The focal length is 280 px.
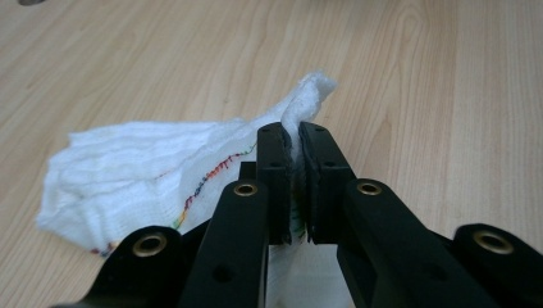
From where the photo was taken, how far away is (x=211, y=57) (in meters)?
0.230

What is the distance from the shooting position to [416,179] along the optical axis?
0.529 feet

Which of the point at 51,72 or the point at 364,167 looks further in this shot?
the point at 51,72

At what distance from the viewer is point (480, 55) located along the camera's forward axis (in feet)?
0.646

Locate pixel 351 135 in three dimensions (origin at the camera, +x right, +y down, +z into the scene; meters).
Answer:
(0.053, -0.012, 0.179)

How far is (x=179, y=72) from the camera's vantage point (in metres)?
0.227

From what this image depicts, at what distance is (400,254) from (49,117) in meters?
0.269

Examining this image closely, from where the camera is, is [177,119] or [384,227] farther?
[177,119]

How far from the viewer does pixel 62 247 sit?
16.9cm

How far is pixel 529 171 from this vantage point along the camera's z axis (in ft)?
0.509

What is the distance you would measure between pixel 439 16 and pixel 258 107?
0.165 metres

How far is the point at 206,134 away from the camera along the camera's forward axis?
0.184m

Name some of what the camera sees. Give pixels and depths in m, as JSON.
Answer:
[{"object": "cloth", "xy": [146, 167], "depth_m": 0.176}]

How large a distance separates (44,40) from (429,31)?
35.3cm

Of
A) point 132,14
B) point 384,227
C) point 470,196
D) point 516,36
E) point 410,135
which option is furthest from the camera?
point 132,14

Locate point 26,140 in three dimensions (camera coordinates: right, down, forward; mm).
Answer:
(-189, -10, 213)

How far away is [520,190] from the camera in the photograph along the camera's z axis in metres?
0.151

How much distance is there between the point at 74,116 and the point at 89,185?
80 mm
